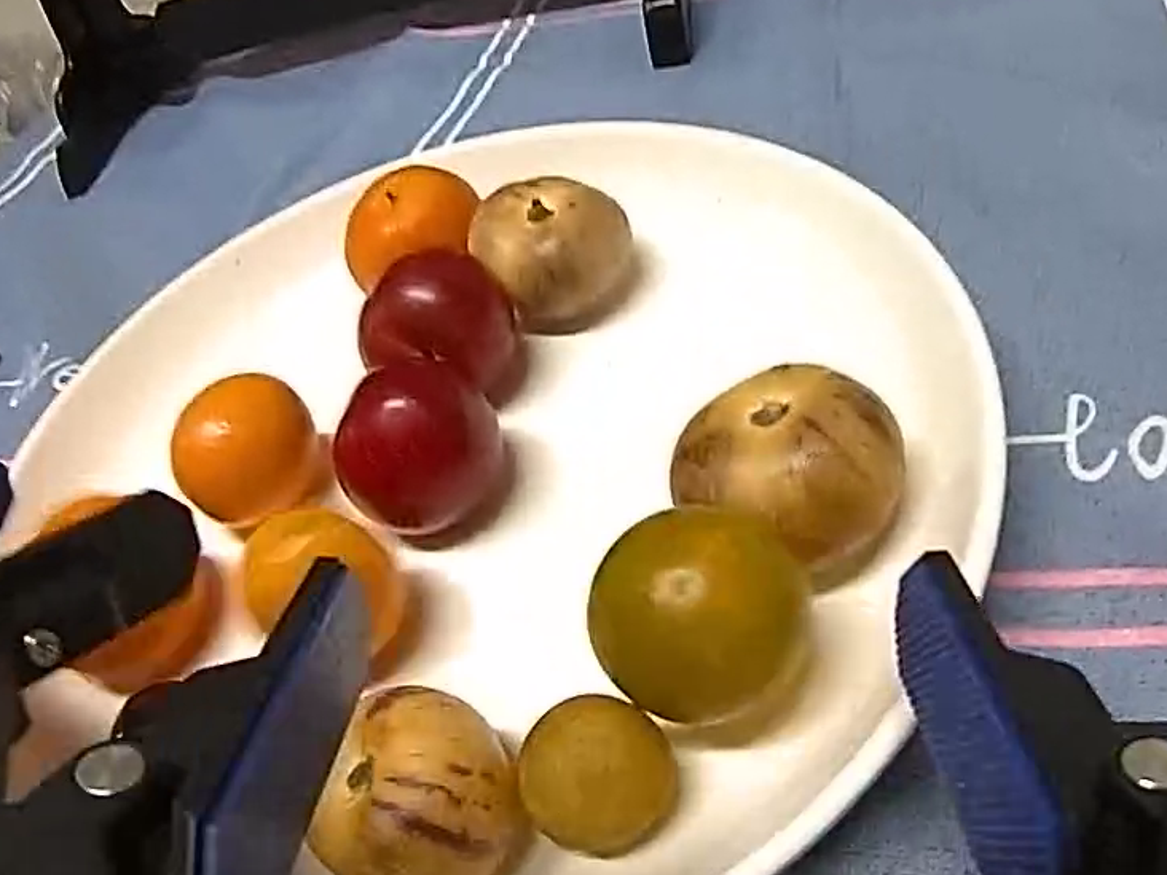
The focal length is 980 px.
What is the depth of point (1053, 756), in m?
0.08
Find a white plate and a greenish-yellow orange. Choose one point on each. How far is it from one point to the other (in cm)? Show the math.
White plate: at (813, 239), depth ≈ 24.7 cm
Greenish-yellow orange: at (697, 614), depth ≈ 14.9 cm
Difference in the image plane ≈ 7.5 cm
Depth difference = 24.7 - 14.9 = 9.8 cm
Straight-line distance = √(difference in the image plane² + depth difference²) = √(7.5² + 9.8²) = 12.3 cm
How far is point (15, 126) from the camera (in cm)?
119.7
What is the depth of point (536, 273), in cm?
25.7
